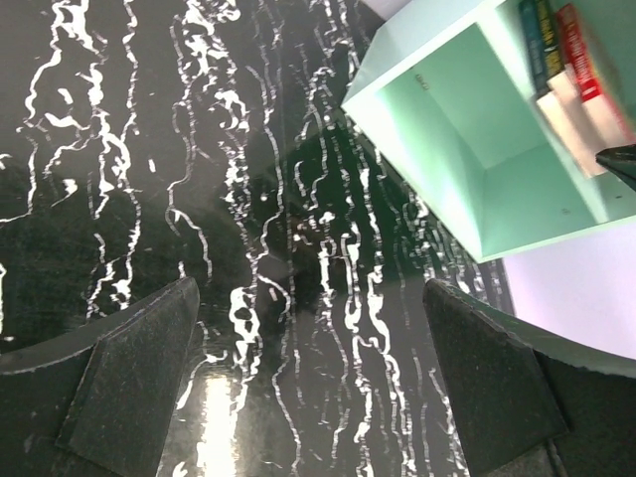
Query: does the camera sit more than 200 cm from the shelf near x=438, y=129
Result: no
Query: Distance of the surface at x=152, y=176 relative to the shelf near x=438, y=129?
Result: 51.0 cm
Query: What's the camera's distance to the surface at x=181, y=335?
Result: 12.8 cm
Query: Quick check: how far is the surface at x=100, y=354 from the surface at x=181, y=335?
Result: 4.9 cm
Query: How far is the surface at x=273, y=398 from where the picture was taken?
Result: 30.3 cm
